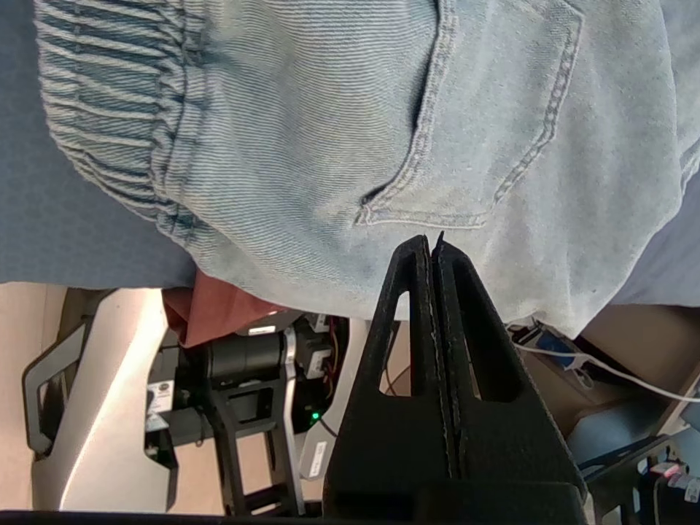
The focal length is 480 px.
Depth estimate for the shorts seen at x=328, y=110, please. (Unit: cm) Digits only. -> 19.1
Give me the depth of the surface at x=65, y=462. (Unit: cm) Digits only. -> 68.6
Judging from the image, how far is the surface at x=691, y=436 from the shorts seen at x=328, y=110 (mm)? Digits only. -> 1563
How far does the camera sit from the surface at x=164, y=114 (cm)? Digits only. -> 17.7
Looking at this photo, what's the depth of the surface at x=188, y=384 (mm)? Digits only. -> 819
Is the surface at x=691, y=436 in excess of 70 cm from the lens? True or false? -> True
